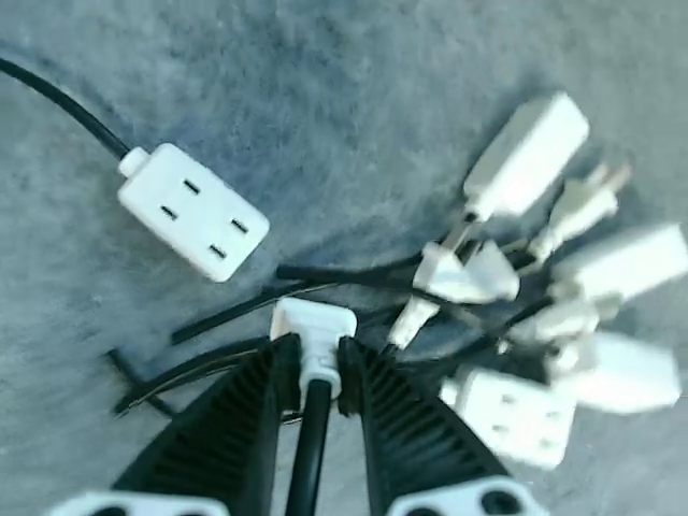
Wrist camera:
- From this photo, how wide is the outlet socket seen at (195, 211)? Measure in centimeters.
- About 2.9 centimeters
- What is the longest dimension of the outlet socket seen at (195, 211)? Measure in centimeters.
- About 5.6 centimeters
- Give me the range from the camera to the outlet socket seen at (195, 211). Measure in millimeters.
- About 174 millimeters
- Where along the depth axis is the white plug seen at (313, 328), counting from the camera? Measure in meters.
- About 0.137 meters
